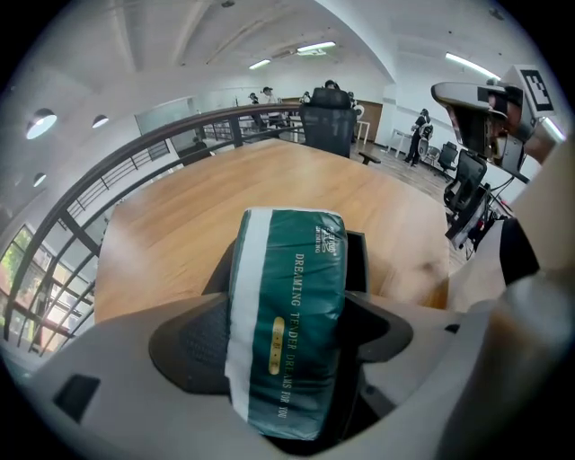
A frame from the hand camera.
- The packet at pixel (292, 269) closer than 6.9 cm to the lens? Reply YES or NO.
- NO
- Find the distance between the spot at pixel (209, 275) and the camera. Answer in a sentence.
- The spot at pixel (209, 275) lies at roughly 20.3 cm from the camera.
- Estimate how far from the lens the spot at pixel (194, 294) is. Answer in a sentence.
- The distance between the lens and the spot at pixel (194, 294) is 18.0 cm.
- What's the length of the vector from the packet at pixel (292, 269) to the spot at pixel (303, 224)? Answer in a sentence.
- Going straight from the packet at pixel (292, 269) to the spot at pixel (303, 224) covers 3.3 cm.
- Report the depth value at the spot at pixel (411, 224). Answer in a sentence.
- The depth of the spot at pixel (411, 224) is 27.7 cm.
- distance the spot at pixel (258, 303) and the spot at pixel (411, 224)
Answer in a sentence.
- As the crow flies, the spot at pixel (258, 303) to the spot at pixel (411, 224) is 40.0 cm.
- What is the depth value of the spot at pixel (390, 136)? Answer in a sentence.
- The spot at pixel (390, 136) has a depth from the camera of 327.9 cm.
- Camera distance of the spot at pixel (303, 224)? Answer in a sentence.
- The range from the camera to the spot at pixel (303, 224) is 10.0 cm.
